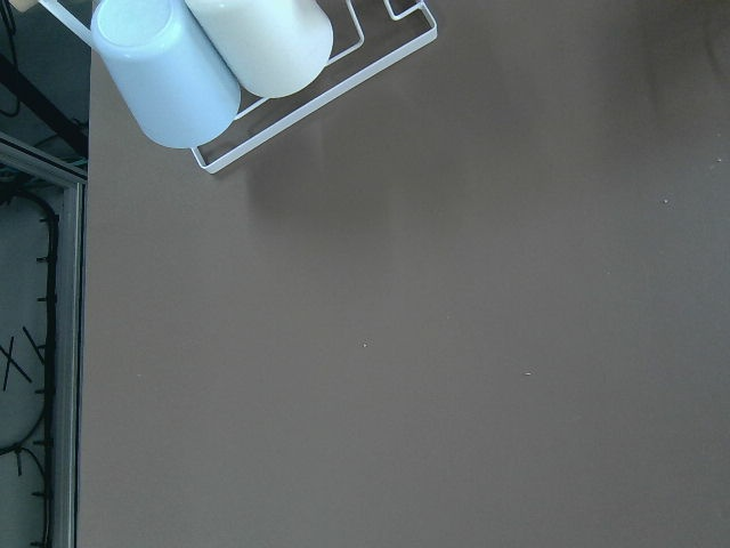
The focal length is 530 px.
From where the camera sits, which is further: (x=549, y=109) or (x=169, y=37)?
(x=549, y=109)

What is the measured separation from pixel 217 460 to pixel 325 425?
0.09 metres

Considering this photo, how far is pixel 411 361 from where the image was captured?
40.5 centimetres

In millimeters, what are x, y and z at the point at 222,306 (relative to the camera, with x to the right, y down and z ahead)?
(-117, 24, 438)

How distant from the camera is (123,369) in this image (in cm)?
44.5

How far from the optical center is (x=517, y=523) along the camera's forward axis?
0.38 m

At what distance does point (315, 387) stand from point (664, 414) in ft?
0.83

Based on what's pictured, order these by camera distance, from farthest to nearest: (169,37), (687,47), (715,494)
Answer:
(687,47) → (715,494) → (169,37)

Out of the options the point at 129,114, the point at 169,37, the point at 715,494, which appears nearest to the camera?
the point at 169,37

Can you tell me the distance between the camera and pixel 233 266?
44.1cm

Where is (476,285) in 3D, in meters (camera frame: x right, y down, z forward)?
(0.084, 0.007, 0.404)

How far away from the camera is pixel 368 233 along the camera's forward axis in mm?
425

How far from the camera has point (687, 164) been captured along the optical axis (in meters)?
0.39

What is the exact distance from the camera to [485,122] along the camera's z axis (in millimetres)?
420

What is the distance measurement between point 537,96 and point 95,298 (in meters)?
0.40

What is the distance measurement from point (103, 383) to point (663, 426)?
436 mm

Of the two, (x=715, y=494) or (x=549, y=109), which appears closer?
(x=715, y=494)

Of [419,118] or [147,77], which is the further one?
[419,118]

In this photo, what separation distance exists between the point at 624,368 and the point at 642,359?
0.047 feet

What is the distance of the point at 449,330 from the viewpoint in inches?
15.88

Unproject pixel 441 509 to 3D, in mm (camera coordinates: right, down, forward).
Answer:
(56, 170, 387)

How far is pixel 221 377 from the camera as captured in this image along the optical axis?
16.91 inches

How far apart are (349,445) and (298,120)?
0.880 feet
